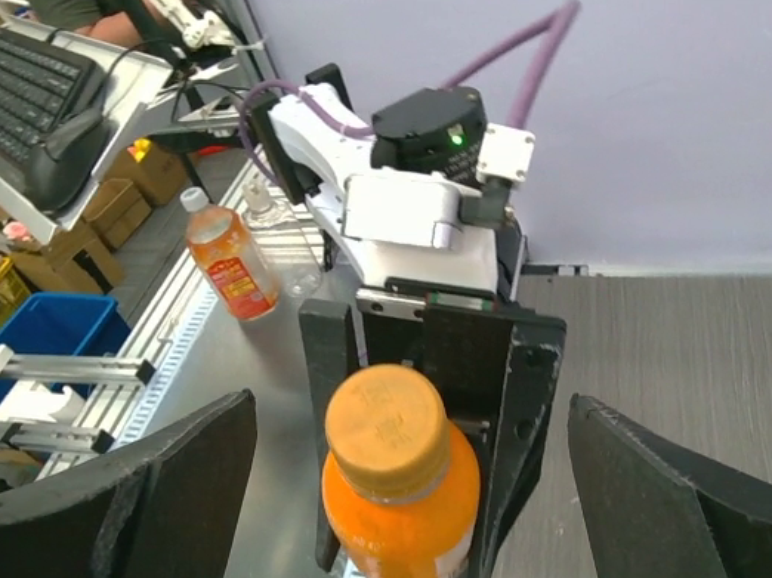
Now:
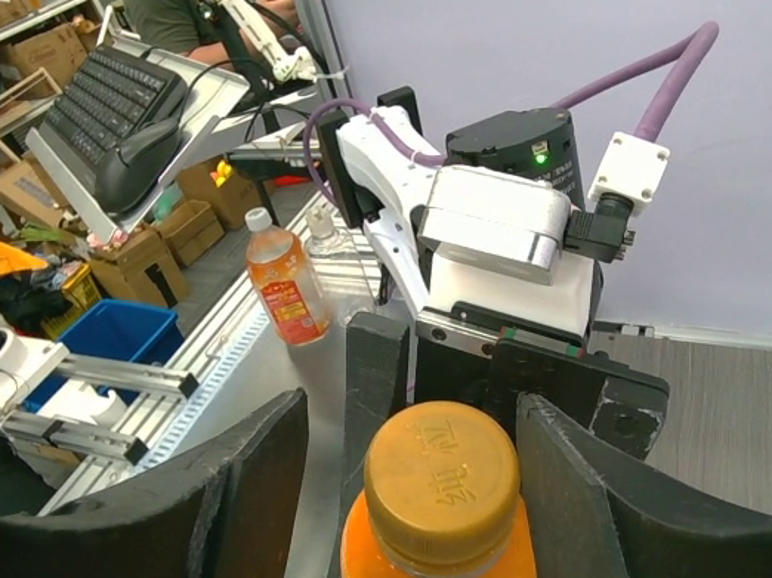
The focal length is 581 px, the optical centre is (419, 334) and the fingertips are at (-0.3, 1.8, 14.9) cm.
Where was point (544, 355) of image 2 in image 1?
[463, 313]
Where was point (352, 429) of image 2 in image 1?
[317, 396]
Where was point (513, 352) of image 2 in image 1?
[439, 314]
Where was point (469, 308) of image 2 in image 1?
[398, 281]
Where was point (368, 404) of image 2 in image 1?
[327, 374]
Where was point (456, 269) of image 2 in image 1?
[380, 252]
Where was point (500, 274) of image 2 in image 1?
[418, 251]
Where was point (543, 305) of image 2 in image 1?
[457, 271]
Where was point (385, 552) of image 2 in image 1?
[354, 489]
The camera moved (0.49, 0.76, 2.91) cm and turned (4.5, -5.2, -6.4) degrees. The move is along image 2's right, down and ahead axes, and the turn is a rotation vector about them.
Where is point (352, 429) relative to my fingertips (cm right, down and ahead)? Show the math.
Match in image 1: (317, 396)
Lens distortion: small
With the camera's turn undone = (317, 396) rotated by (-4.5, 5.2, 6.4) degrees = (361, 433)
Shift in x = 361 - 352 = 9 px, too small to triangulate
Depth ≈ 21.9 cm
Right of the camera = (x - centre x) · depth / focal length = (352 - 419) · 21.9 / 581 = -2.5 cm
Down from the camera = (y - centre y) · depth / focal length = (429 - 334) · 21.9 / 581 = 3.6 cm
Offset = (right, down, depth) - fingertips = (-2.5, 3.6, 21.9) - (-0.3, 1.8, 14.9) = (-2.2, 1.8, 7.0) cm
Between the fingers? no
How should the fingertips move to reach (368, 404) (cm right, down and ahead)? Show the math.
Match in image 1: (327, 374)
Lens distortion: small
With the camera's turn undone = (327, 374) rotated by (-4.5, 5.2, 6.4) degrees = (373, 412)
Shift in y = 412 - 404 = 8 px, too small to triangulate
Depth ≈ 21.6 cm
Right of the camera = (x - centre x) · depth / focal length = (368 - 419) · 21.6 / 581 = -1.9 cm
Down from the camera = (y - centre y) · depth / focal length = (404 - 334) · 21.6 / 581 = 2.6 cm
Offset = (right, down, depth) - fingertips = (-1.9, 2.6, 21.6) - (-0.3, 1.8, 14.9) = (-1.6, 0.8, 6.7) cm
Between the fingers? no
